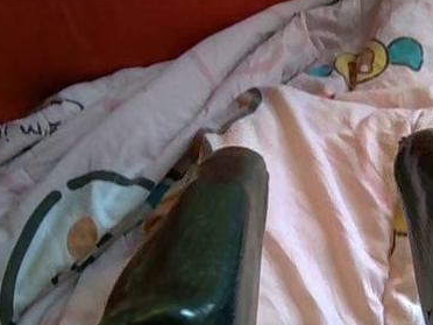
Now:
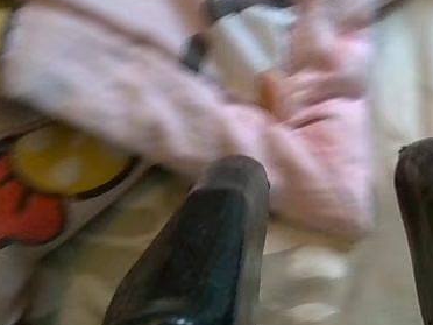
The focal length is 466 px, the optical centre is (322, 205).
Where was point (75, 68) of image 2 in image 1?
out of view
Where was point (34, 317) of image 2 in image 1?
out of view
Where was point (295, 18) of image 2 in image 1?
out of view
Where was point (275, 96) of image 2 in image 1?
out of view
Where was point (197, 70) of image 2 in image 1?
out of view
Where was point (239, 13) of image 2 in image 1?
out of view
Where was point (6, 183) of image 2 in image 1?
out of view
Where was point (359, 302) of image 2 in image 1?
out of view
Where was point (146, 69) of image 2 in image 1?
out of view
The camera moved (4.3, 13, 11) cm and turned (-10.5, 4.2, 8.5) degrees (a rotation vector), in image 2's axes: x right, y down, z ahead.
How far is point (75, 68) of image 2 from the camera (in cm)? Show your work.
In image 1: out of view, so can't triangulate
Estimated depth ≈ 19.2 cm
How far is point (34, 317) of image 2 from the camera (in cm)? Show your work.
In image 1: out of view, so can't triangulate
Estimated depth ≈ 24.3 cm
